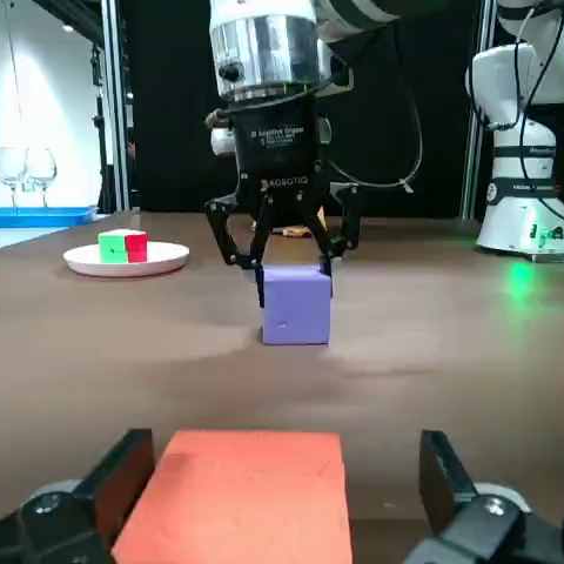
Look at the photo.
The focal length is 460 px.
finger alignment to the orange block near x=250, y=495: Left: 10 mm / down: 8 mm.
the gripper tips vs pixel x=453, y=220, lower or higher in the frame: Lower.
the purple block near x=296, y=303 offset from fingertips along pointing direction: 249 mm.
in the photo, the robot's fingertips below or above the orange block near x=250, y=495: Above.
